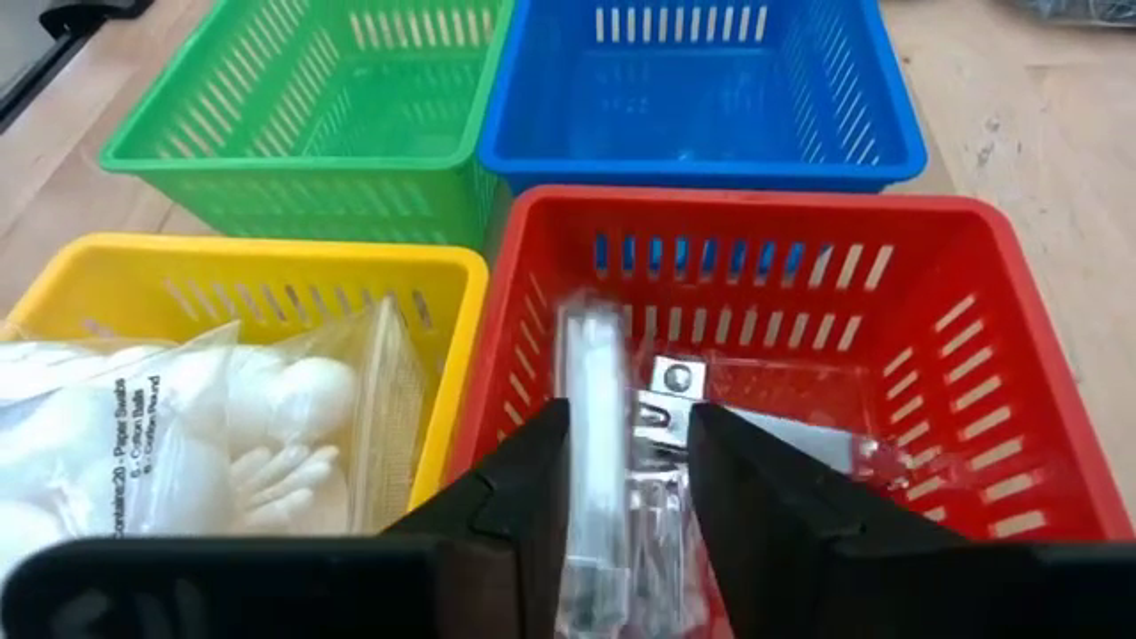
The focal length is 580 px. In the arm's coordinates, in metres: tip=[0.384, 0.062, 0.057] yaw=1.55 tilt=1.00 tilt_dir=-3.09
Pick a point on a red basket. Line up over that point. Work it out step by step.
Red basket: pixel (994, 267)
Spot straight below the gripper: (629, 472)
Error right in the picture: about 0.079 m
Error up in the picture: about 0.033 m
Picture right, in the arm's axes = (cos(yaw), sin(yaw)) = (cos(1.55), sin(1.55)) = (0.021, 1.000)
Picture up, in the arm's axes = (-sin(yaw), cos(yaw)) = (-1.000, 0.021)
Move = error right * picture right + error up * picture up = 0.079 * (0.021, 1.000) + 0.033 * (-1.000, 0.021) = (-0.031, 0.080) m
Goal = tip + move = (0.384, 0.062) + (-0.031, 0.080) = (0.353, 0.142) m
Distance to move = sqrt((-0.031)^2 + 0.080^2) = 0.086 m
Lined up already (within 0.02 m)? 0.086 >= 0.02, so no
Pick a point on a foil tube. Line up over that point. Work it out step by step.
Foil tube: pixel (591, 426)
Spot straight below the gripper: (629, 472)
Error right in the picture: about -0.008 m
Error up in the picture: about 0.010 m
Picture right, in the arm's axes = (cos(yaw), sin(yaw)) = (cos(1.55), sin(1.55)) = (0.021, 1.000)
Picture up, in the arm's axes = (-sin(yaw), cos(yaw)) = (-1.000, 0.021)
Move = error right * picture right + error up * picture up = -0.008 * (0.021, 1.000) + 0.010 * (-1.000, 0.021) = (-0.010, -0.008) m
Goal = tip + move = (0.384, 0.062) + (-0.010, -0.008) = (0.374, 0.054) m
Distance to move = sqrt((-0.010)^2 + (-0.008)^2) = 0.013 m
Lined up already (within 0.02 m)? 0.013 < 0.02, so yes
